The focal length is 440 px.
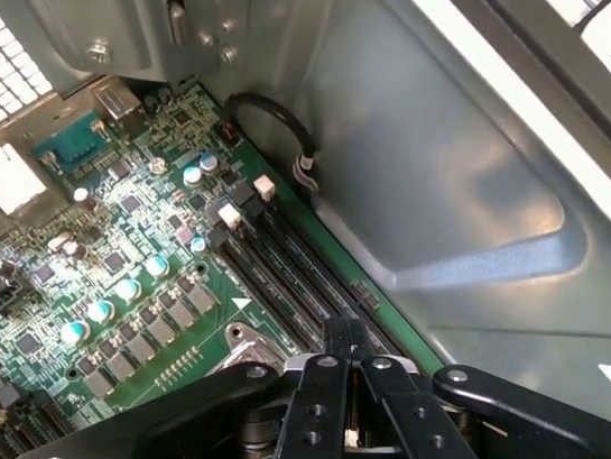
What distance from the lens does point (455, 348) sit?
192 millimetres

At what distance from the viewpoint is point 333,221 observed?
0.696ft

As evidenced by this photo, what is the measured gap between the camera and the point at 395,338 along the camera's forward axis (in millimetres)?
207

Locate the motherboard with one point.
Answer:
(121, 282)

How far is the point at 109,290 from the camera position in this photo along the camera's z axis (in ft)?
0.625

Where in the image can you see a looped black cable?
(292, 122)

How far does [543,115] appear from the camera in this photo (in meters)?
0.069

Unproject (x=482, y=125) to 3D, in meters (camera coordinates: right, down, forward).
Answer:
(0.039, -0.023, 0.097)

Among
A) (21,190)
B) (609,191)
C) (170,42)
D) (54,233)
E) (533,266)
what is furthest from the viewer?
(54,233)

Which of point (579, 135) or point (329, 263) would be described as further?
point (329, 263)

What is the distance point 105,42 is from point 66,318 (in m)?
0.114

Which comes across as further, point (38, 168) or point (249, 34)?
point (38, 168)

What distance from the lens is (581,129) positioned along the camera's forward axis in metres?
0.069

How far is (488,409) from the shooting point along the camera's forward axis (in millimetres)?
96

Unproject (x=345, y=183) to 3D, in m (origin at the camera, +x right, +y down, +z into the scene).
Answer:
(0.016, -0.019, 0.178)

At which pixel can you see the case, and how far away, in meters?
(456, 171), 0.116 meters

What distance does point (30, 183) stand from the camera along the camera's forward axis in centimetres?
16.6

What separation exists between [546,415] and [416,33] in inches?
3.26

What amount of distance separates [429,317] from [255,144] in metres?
0.115
